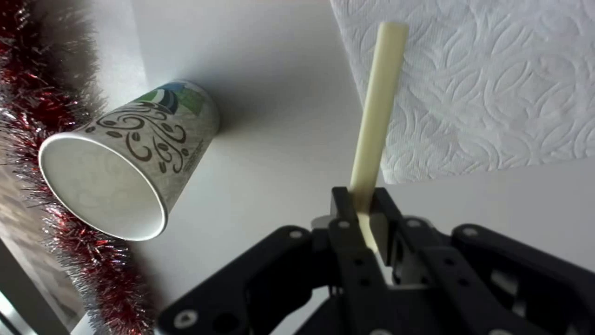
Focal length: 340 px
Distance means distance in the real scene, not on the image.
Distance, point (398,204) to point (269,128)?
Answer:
137 mm
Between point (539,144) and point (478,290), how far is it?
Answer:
210 mm
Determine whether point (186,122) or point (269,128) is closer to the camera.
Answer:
point (186,122)
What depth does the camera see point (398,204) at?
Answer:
315 mm
